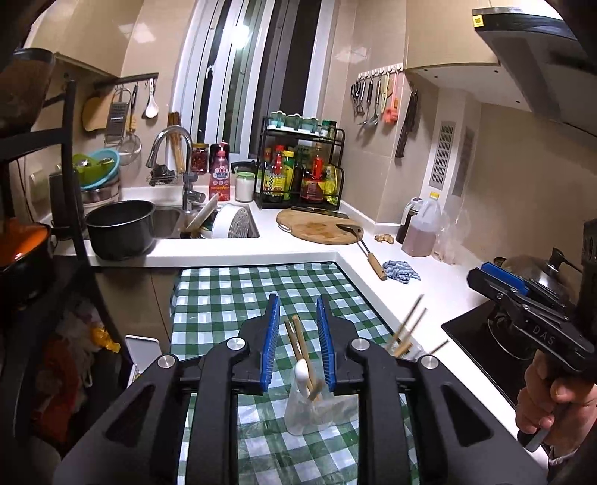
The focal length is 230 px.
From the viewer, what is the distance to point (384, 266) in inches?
25.46

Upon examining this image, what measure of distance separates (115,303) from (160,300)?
0.18 meters

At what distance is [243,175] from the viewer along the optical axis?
103.6 centimetres

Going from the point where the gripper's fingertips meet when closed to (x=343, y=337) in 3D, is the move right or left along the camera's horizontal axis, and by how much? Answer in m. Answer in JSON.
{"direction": "right", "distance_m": 0.018}

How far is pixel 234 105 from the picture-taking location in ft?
3.29

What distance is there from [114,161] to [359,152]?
1.10m

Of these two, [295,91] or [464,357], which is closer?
[464,357]

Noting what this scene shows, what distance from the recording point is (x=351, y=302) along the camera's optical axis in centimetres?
58.9

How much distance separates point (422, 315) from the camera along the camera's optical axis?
1.481 ft

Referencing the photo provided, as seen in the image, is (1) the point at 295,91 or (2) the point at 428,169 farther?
(1) the point at 295,91

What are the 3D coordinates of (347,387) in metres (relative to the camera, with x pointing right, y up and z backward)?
(0.016, -0.048, -0.064)

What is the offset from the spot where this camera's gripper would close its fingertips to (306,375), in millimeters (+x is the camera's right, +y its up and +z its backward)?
(7, -100, -74)

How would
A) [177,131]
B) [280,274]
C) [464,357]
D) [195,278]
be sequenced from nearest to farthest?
[464,357] → [195,278] → [280,274] → [177,131]

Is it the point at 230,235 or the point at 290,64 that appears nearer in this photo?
the point at 230,235

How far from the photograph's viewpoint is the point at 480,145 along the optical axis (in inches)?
26.69

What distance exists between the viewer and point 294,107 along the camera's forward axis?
109.0 centimetres

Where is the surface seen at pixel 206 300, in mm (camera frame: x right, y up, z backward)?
(-224, -139, -511)

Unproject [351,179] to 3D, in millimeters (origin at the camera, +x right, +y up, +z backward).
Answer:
(245, 296, -1032)

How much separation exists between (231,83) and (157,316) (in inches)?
44.13

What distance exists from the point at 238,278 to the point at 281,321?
192 mm

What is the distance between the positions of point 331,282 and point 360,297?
0.315ft

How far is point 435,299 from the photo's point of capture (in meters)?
0.55

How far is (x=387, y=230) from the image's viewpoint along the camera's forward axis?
0.91m

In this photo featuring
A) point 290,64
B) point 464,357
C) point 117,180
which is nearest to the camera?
point 464,357

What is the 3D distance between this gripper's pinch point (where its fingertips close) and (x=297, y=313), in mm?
409

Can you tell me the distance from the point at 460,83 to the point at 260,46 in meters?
0.98

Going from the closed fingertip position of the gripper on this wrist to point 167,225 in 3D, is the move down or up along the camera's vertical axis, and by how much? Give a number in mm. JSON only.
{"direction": "up", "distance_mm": 98}
